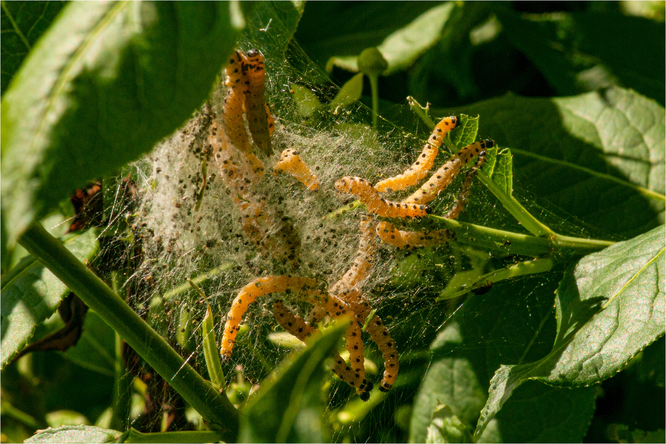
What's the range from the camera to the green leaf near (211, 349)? 5.0 inches
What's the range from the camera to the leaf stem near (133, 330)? 4.5 inches
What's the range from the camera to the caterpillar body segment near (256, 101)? 5.3 inches
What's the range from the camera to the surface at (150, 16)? 3.7 inches
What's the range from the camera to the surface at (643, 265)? 5.5 inches
